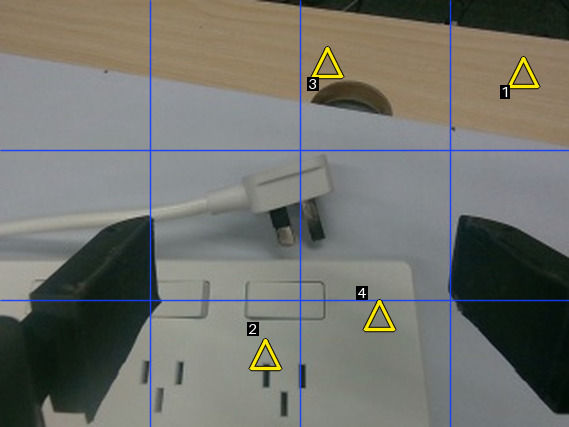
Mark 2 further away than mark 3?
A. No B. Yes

A. No

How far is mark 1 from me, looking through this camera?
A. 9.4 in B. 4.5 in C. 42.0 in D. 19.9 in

A. 9.4 in

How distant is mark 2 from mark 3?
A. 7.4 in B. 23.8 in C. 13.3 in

A. 7.4 in

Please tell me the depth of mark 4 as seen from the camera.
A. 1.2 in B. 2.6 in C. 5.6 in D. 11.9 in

C. 5.6 in

